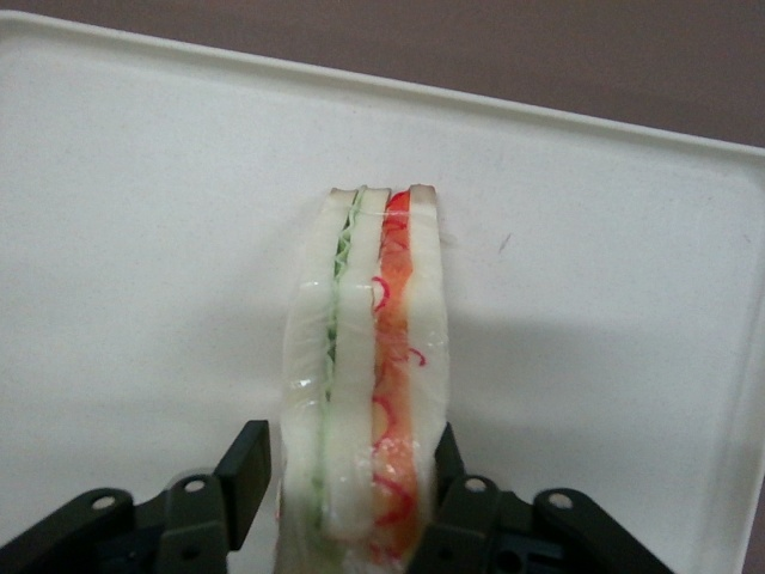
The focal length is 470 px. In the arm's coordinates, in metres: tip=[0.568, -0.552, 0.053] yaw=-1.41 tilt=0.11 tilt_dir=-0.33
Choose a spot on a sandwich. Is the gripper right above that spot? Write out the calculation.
Sandwich: at (365, 383)
Where the gripper would land: (351, 441)
Error right in the image ≈ 0.005 m
Error up in the image ≈ 0.026 m
Image right, in the arm's axes = (cos(yaw), sin(yaw)) = (cos(-1.41), sin(-1.41)) = (0.160, -0.987)
Image up, in the arm's axes = (-sin(yaw), cos(yaw)) = (0.987, 0.160)
Move = error right × image right + error up × image up = 0.005 × (0.160, -0.987) + 0.026 × (0.987, 0.160) = (0.026, -0.001) m
Target = tip + move = (0.568, -0.552) + (0.026, -0.001) = (0.594, -0.553) m
Distance to move = √(0.026² + (-0.001)²) = 0.026 m
Lined up (within 0.02 m)? 0.026 ≥ 0.02, so no
